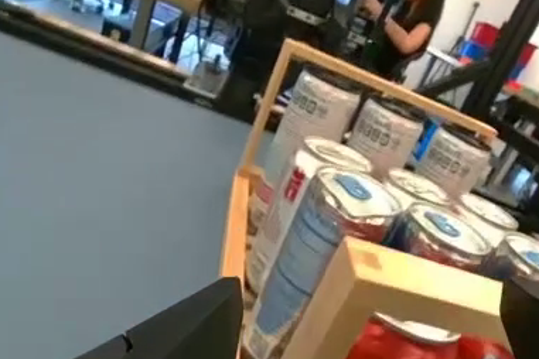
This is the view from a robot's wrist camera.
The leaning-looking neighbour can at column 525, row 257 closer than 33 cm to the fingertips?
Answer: yes
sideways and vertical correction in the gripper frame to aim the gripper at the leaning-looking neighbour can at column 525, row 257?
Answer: right by 10.6 cm, down by 6.0 cm
